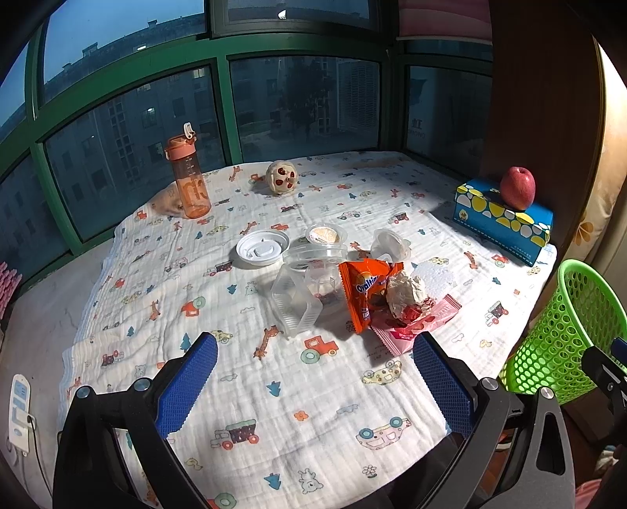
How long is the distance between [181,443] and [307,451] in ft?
0.459

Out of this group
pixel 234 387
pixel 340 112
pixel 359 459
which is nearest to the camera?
pixel 359 459

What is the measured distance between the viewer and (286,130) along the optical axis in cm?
68.2

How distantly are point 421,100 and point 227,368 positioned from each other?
43.83 inches

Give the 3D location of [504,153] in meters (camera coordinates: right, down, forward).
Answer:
(0.481, -0.284, 0.410)

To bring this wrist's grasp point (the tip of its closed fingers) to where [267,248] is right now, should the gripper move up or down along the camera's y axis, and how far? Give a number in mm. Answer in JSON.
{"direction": "up", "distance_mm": 68}

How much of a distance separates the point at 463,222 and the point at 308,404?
1.547ft

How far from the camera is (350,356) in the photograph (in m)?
0.265

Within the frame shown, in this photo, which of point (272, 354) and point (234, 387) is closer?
point (234, 387)

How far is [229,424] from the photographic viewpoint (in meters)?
0.206

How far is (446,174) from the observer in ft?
2.286

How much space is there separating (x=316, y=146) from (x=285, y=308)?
0.654 metres

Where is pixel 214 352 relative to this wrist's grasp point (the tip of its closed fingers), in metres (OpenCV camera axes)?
(-0.048, 0.007, -0.025)

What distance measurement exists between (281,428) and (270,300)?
18.0 centimetres

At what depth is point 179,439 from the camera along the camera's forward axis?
0.185 meters

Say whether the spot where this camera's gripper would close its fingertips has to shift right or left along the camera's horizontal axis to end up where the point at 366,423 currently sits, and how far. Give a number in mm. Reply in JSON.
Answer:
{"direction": "right", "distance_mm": 54}

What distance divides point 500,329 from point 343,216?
0.373 metres

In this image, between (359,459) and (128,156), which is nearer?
(359,459)

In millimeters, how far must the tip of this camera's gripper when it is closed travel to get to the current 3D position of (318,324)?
177

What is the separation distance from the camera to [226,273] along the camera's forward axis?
0.393m

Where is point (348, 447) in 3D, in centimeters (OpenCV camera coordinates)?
(3.4, 17.4, 18.3)

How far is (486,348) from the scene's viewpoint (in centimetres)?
23.8

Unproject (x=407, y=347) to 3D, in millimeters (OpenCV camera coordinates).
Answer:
(104, 90, 242)

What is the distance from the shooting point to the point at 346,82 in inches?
25.77

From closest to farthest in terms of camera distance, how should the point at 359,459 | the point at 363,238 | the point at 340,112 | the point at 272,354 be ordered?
1. the point at 359,459
2. the point at 272,354
3. the point at 363,238
4. the point at 340,112

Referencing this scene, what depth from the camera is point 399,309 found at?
9.93 inches

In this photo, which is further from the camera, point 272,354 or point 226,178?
point 226,178
